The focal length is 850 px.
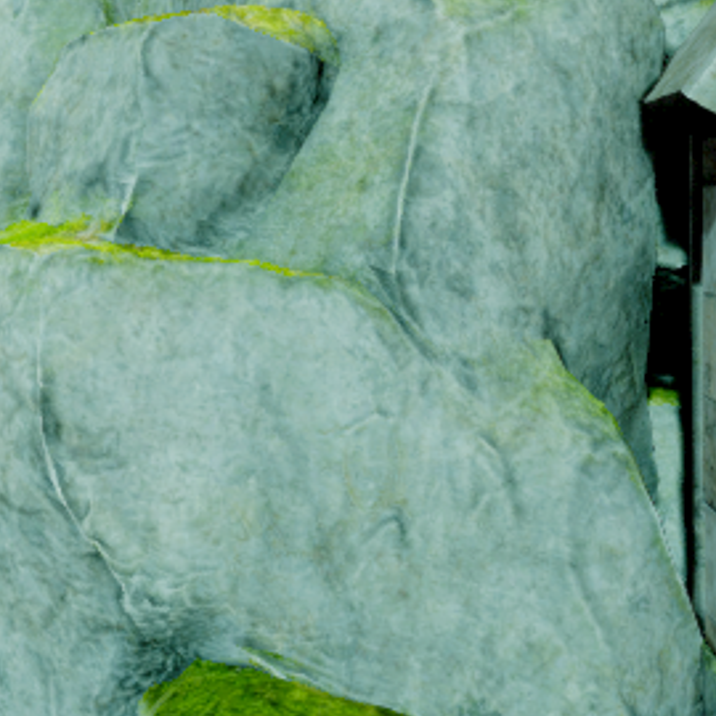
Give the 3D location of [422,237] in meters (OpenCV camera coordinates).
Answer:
(0.25, -0.53, 3.70)

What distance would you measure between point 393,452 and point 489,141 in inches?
55.3

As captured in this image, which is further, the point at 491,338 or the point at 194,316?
the point at 491,338

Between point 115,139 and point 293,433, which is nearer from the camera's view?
point 293,433

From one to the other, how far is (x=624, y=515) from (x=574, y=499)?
27 cm

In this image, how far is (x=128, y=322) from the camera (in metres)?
3.34

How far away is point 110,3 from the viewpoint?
4.96 meters

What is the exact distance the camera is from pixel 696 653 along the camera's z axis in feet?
14.0

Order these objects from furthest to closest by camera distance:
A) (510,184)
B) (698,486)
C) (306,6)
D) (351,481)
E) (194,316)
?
(698,486), (306,6), (510,184), (351,481), (194,316)

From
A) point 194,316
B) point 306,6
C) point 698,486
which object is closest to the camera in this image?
point 194,316

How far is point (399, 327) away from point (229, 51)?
1.46m

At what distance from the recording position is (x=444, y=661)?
3.77 meters

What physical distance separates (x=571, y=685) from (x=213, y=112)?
9.23ft

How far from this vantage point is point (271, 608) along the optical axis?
354 cm

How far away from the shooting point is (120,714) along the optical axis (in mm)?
3601

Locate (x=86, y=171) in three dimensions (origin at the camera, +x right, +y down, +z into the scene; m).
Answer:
(-1.37, -0.94, 4.05)

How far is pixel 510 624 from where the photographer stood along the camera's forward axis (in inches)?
151

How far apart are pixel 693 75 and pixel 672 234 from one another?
104 cm

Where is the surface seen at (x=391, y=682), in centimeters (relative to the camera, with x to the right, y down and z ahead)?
(8, 124, 371)

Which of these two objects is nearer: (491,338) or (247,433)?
(247,433)

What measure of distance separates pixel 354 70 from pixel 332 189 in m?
0.61

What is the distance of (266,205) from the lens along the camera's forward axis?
13.3 ft

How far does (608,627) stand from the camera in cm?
396
